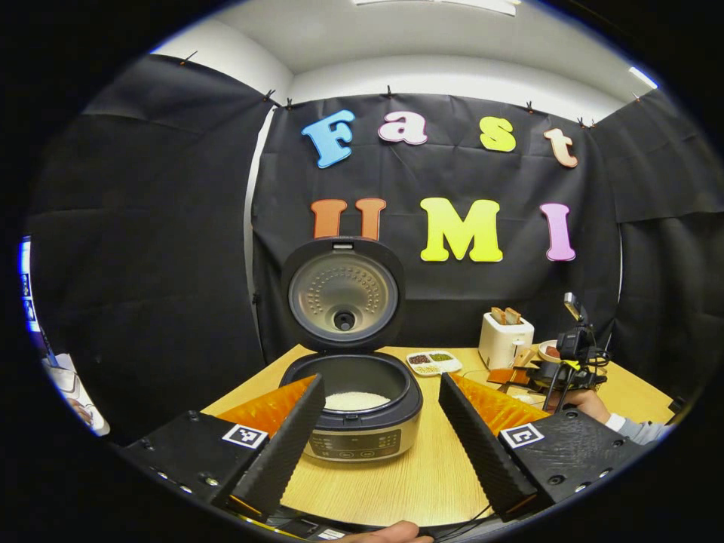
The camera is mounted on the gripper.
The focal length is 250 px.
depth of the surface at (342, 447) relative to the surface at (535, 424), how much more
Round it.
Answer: 18 centimetres
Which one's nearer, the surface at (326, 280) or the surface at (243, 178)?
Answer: The surface at (326, 280)
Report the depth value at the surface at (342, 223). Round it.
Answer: 96 centimetres
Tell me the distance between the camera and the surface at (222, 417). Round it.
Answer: 8 centimetres
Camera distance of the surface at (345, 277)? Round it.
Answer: 42 centimetres
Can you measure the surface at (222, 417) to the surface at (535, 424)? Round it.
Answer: 13 centimetres
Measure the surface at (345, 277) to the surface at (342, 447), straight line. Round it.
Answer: 31 centimetres
